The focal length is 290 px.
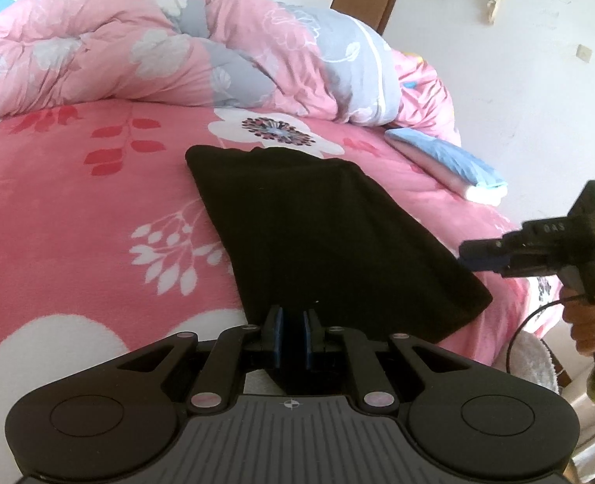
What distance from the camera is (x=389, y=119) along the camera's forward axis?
73.7 centimetres

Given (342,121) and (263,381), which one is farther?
(342,121)

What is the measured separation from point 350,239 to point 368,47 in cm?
54.6

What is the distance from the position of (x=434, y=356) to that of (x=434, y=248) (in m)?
0.224

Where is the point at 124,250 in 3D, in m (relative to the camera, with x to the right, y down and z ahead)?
(-0.119, 0.005, 0.178)

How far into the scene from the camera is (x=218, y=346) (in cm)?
8.5

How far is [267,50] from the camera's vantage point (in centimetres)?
48.9

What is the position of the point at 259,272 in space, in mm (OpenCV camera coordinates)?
(-25, 20, 191)

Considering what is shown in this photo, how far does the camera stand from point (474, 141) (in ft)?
4.206

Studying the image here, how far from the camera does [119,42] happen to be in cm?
31.6

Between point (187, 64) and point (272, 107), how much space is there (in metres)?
0.221

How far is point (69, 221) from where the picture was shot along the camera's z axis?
0.180 meters

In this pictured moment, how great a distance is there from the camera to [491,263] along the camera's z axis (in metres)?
0.234

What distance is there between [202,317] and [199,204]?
124 mm

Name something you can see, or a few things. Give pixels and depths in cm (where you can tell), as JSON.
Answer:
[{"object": "cable", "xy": [511, 342]}, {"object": "black garment", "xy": [311, 232], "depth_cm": 23.7}, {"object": "pink flowered bed", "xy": [77, 223], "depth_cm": 18.1}]

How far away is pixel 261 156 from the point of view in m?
0.331

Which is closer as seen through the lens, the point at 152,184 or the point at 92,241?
the point at 92,241

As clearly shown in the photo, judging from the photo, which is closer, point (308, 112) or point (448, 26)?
point (308, 112)
